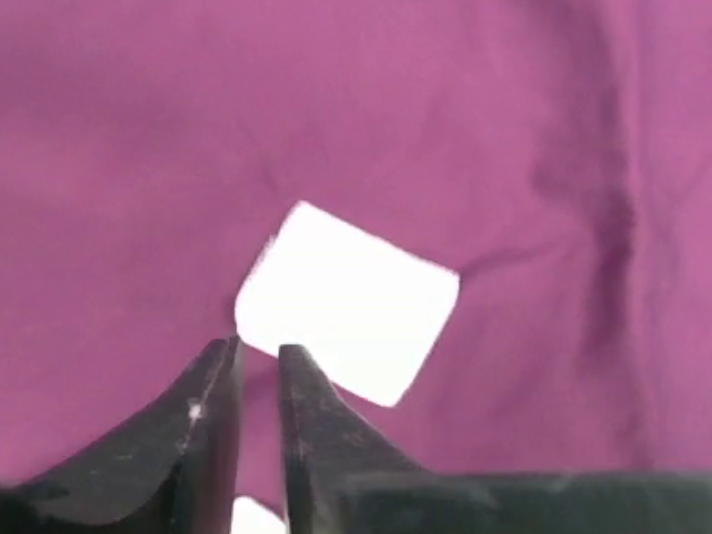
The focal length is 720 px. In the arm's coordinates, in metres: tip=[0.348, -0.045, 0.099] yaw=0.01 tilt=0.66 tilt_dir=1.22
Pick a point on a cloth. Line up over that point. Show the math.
Cloth: pixel (28, 79)
Where the gripper would land: (196, 255)
Error right in the picture ~ -0.046 m
Error up in the picture ~ 0.056 m
Picture right, in the arm's axes = (cos(yaw), sin(yaw)) = (cos(0.01), sin(0.01)) = (1.000, 0.010)
Picture up, in the arm's axes = (-sin(yaw), cos(yaw)) = (-0.010, 1.000)
Move = error right * picture right + error up * picture up = -0.046 * (1.000, 0.010) + 0.056 * (-0.010, 1.000) = (-0.047, 0.056) m
New position = tip + move = (0.348, -0.045) + (-0.047, 0.056) = (0.301, 0.011) m
Distance to move = sqrt((-0.047)**2 + 0.056**2) = 0.073 m
Lined up before the move (within 0.02 m)? 0.073 >= 0.02, so no
